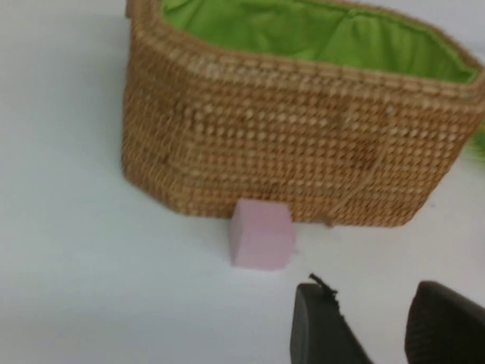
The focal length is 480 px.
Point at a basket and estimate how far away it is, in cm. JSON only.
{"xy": [292, 143], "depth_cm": 31.7}
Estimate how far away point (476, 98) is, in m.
0.328
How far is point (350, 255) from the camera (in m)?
0.353
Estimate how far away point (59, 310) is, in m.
0.267
